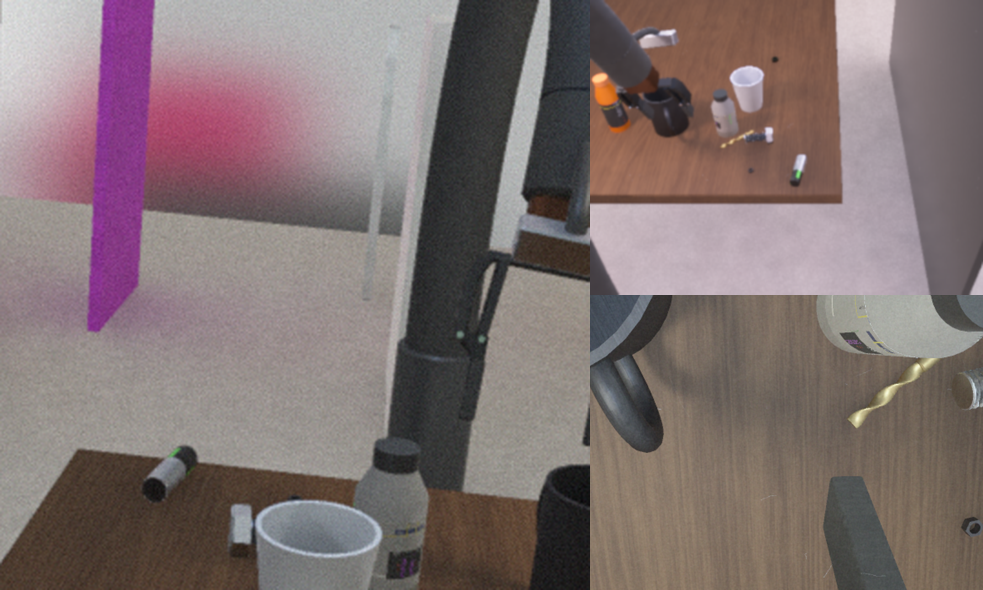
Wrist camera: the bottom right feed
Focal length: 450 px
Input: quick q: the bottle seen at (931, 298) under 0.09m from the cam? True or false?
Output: False
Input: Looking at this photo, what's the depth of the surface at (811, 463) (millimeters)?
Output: About 246mm.
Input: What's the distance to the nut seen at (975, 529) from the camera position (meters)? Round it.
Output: The camera is 0.27m from the nut seen at (975, 529).
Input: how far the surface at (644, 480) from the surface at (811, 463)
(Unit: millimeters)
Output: About 90mm, straight-line.
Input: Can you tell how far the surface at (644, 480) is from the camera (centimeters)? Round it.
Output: 23cm from the camera.
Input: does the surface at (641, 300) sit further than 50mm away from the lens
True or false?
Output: True
